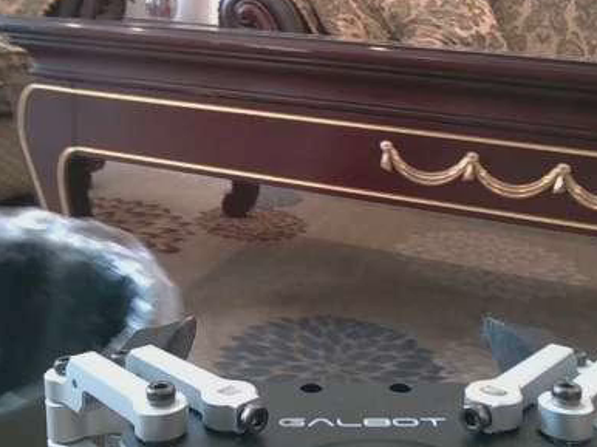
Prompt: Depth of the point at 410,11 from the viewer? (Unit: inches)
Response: 86.2 inches.

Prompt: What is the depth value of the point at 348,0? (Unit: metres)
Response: 2.115 metres.

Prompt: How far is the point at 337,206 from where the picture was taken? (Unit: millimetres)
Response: 1881 millimetres.

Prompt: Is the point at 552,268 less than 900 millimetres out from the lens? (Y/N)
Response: N.

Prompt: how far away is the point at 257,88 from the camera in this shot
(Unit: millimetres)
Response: 841 millimetres.

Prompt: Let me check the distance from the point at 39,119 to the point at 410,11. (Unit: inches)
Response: 62.5 inches.

